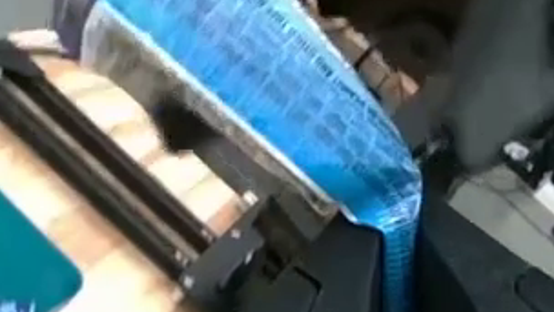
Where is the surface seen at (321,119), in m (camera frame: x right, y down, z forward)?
(0.007, -0.005, 0.087)

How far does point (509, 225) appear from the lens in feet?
11.379

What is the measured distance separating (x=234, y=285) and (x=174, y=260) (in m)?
0.064

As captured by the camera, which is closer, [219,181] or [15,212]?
[15,212]

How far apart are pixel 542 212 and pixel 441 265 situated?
376.5cm

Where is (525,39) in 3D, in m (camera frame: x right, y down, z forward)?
(0.046, -0.021, 0.103)

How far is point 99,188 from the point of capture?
0.597 meters

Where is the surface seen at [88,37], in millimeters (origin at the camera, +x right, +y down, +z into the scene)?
(-28, -18, 92)

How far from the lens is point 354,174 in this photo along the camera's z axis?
0.087m

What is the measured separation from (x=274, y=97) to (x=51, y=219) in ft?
1.670

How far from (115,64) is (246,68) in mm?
21

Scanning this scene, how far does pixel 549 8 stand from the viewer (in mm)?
108

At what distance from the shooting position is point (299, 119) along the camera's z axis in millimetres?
87

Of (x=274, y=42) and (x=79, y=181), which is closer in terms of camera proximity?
(x=274, y=42)

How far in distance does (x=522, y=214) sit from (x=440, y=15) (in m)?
3.662

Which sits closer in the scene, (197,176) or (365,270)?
(365,270)

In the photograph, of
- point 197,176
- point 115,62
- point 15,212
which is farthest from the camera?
point 197,176

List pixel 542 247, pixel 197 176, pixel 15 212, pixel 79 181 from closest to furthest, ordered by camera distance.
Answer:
1. pixel 15 212
2. pixel 79 181
3. pixel 197 176
4. pixel 542 247

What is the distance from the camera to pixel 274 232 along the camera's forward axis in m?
0.538

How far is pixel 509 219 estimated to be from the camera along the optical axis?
3482mm

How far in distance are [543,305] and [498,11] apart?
0.197ft

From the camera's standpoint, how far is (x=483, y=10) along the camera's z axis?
0.344 feet

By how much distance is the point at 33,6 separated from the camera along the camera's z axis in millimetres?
2542
